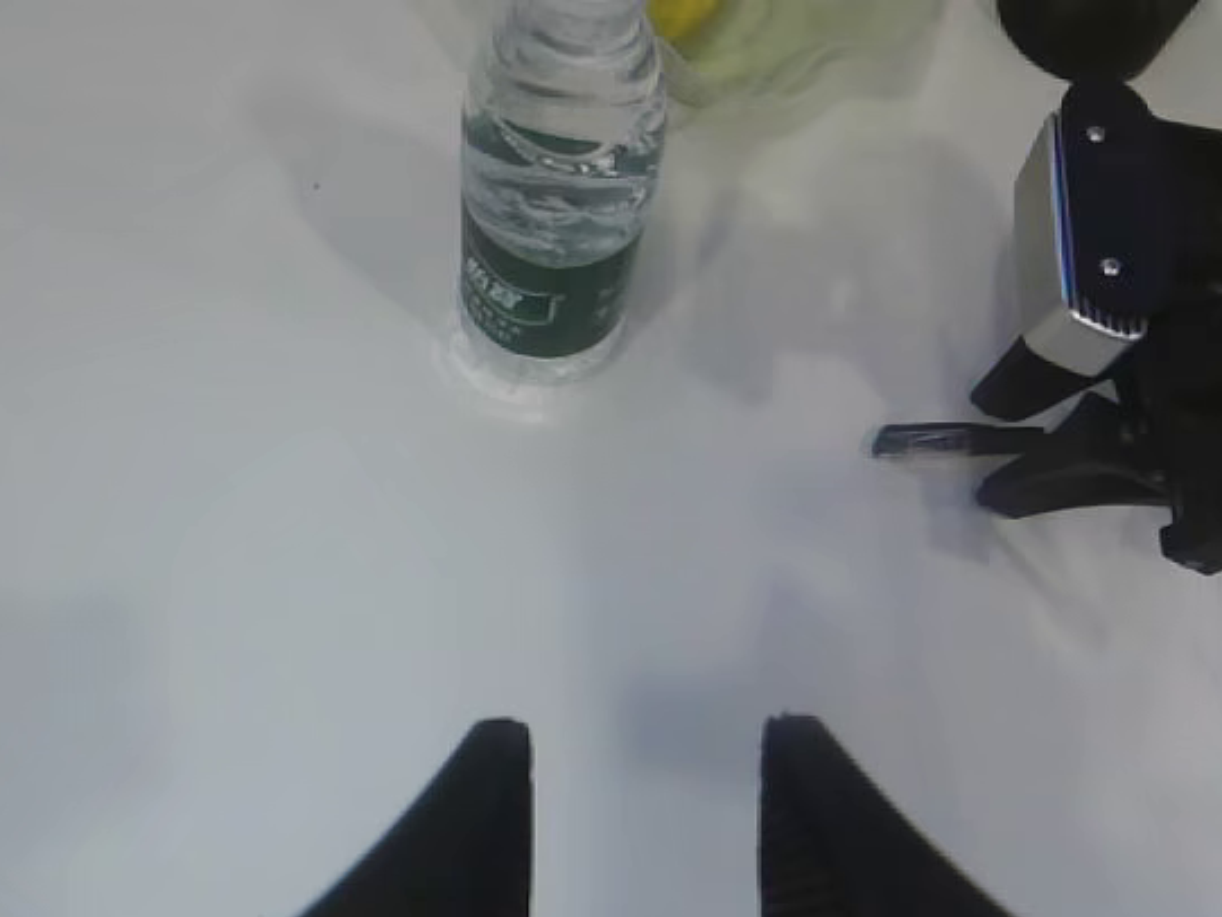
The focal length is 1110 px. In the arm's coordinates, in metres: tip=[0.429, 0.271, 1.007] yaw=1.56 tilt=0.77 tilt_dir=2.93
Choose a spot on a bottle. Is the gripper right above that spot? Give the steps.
Bottle: pixel (565, 114)
Spot straight below the gripper: (488, 898)
Error right in the picture: about 0.000 m
Error up in the picture: about 0.184 m
Picture right, in the arm's axes = (cos(yaw), sin(yaw)) = (cos(1.56), sin(1.56)) = (0.011, 1.000)
Picture up, in the arm's axes = (-sin(yaw), cos(yaw)) = (-1.000, 0.011)
Move = error right * picture right + error up * picture up = 0.000 * (0.011, 1.000) + 0.184 * (-1.000, 0.011) = (-0.184, 0.002) m
Target = tip + move = (0.429, 0.271) + (-0.184, 0.002) = (0.245, 0.273) m
Length of the move = sqrt((-0.184)^2 + 0.002^2) = 0.184 m
Lined up (within 0.02 m)? 0.184 >= 0.02, so no
